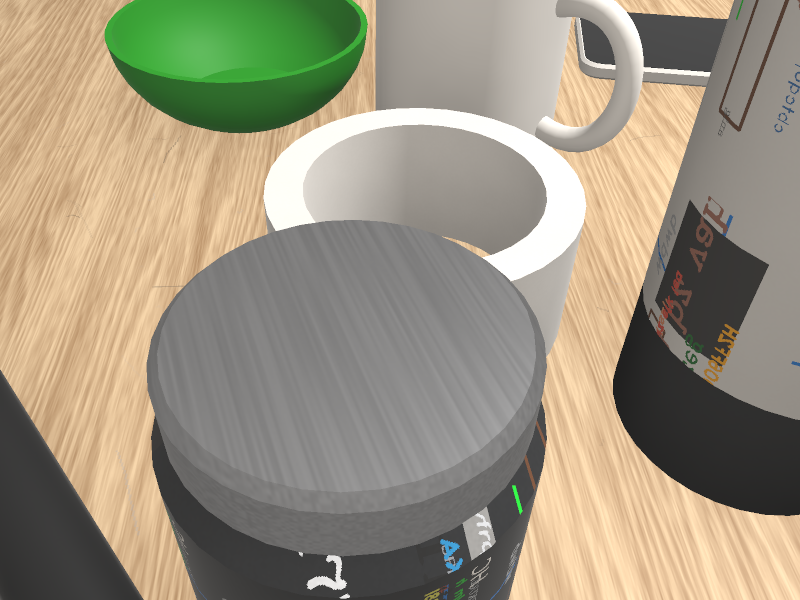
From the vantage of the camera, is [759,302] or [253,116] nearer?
[759,302]

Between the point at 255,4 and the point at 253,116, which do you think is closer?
the point at 253,116

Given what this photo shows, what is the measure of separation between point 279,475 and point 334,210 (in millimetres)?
177

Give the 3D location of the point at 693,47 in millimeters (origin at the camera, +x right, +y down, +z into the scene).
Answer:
(160, -138, 410)

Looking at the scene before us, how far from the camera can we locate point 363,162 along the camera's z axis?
10.49 inches

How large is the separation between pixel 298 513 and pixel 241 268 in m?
0.049

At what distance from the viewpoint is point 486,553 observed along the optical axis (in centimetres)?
11.6

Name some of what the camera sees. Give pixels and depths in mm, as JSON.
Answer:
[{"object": "mug", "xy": [501, 62], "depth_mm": 280}]

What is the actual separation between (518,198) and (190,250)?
0.406 feet

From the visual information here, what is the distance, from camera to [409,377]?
114 mm

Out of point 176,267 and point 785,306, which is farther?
point 176,267

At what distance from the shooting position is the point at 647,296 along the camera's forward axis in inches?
8.14

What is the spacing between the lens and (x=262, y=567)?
0.111 meters

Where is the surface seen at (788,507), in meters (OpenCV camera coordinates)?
(0.105, 0.056, 0.204)

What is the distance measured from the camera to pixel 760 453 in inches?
7.54

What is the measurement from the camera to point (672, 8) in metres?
0.472

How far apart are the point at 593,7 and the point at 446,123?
6.7 cm

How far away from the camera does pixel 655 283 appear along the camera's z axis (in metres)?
0.201
